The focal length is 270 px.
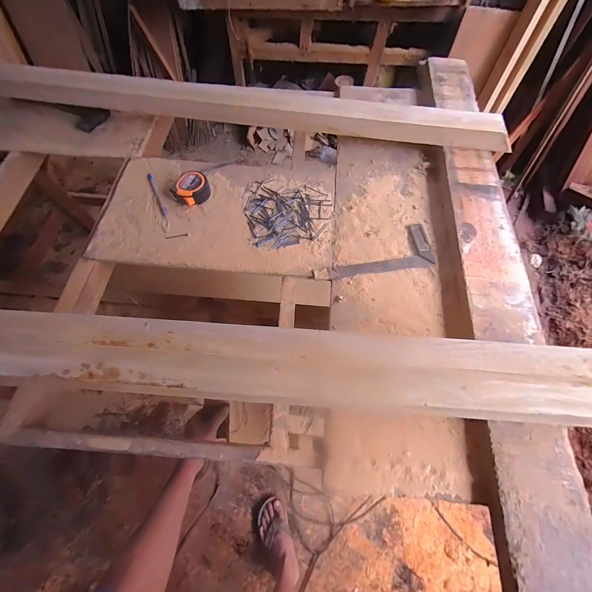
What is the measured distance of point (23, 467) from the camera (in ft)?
3.59

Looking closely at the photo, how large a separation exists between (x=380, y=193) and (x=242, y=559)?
130.3cm

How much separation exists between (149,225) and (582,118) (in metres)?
2.15

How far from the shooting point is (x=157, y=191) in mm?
643

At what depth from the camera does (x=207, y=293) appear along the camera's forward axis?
1.41m

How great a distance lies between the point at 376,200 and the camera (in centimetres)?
63.7

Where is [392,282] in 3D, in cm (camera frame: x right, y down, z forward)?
(19.4, -2.8, 54.9)

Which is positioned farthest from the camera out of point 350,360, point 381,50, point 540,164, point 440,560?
point 540,164

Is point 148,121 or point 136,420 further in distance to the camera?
point 136,420

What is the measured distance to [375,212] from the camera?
621 mm

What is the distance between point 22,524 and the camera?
3.388 ft

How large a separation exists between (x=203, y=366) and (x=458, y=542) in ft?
4.13

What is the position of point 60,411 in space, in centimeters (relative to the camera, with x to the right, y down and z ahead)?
(-90.5, 44.4, 105.2)

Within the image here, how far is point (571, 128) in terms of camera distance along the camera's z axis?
1473 millimetres

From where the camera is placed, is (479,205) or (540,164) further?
(540,164)

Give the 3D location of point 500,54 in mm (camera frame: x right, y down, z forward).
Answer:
(1026, -1210, 1375)

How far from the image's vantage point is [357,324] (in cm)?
51.4

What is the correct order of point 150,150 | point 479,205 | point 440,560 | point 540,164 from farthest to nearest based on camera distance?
point 540,164
point 440,560
point 150,150
point 479,205

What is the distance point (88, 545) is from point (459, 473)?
1.37 m

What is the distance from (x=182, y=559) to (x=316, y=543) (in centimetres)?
49.7

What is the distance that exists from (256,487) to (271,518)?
0.370 feet

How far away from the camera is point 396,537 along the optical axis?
101.1 cm

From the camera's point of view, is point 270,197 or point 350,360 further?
point 270,197
